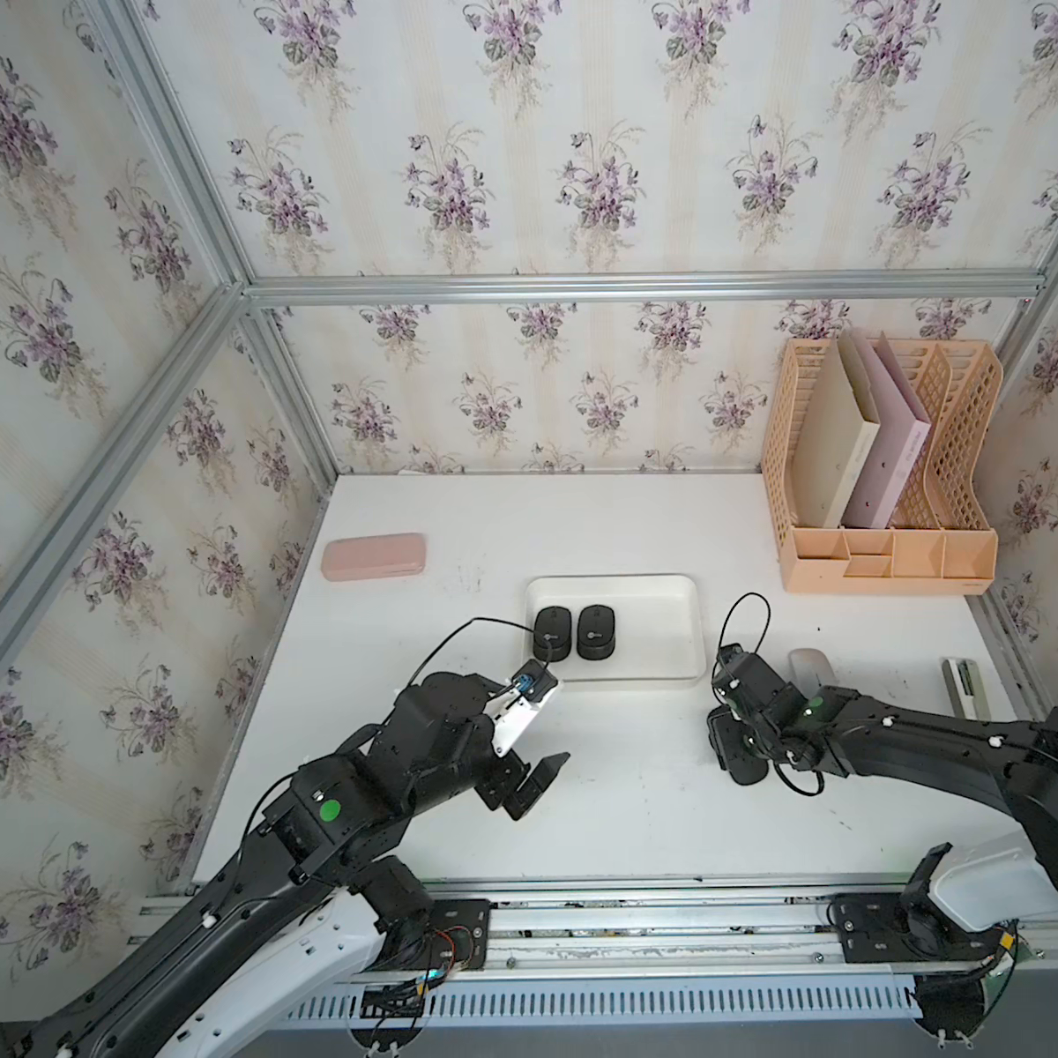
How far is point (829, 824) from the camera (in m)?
0.831
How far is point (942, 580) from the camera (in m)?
1.025
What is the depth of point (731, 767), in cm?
78.6
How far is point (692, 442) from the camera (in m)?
1.227
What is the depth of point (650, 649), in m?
0.981
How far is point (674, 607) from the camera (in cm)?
103.4
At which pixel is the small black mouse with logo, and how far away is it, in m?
(554, 631), 0.979 m
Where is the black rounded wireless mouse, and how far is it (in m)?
(595, 630), 0.970 m
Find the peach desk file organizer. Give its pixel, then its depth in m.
(940, 538), 1.024 m
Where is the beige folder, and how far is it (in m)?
(836, 420), 1.025 m
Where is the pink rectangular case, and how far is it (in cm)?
(385, 555), 107.9 cm
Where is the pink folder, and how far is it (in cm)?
(905, 424), 89.4 cm
